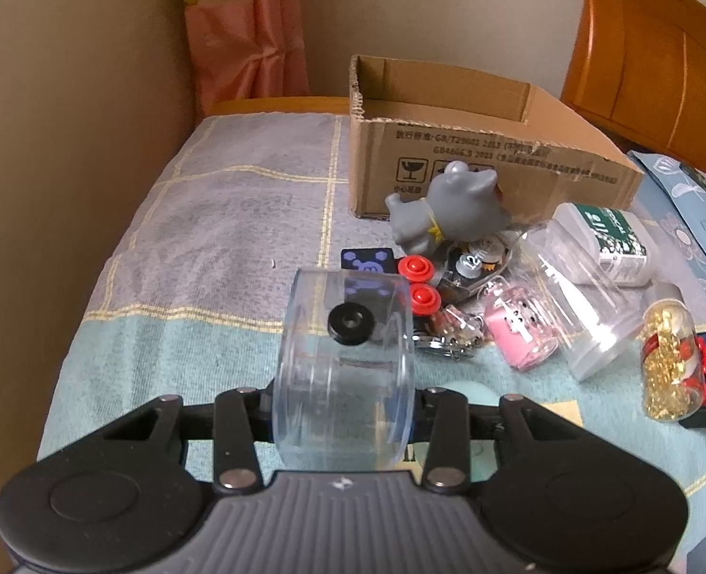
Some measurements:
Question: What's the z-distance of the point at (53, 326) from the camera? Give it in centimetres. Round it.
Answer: Around 34cm.

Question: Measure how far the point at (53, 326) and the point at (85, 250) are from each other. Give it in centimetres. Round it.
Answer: Around 12cm.

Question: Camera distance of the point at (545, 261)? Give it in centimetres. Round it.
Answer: Around 20cm.

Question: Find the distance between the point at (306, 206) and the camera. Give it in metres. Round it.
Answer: Around 0.26m.

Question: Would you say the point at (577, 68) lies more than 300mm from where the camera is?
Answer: Yep.

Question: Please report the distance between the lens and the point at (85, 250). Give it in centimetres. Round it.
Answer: Around 41cm.

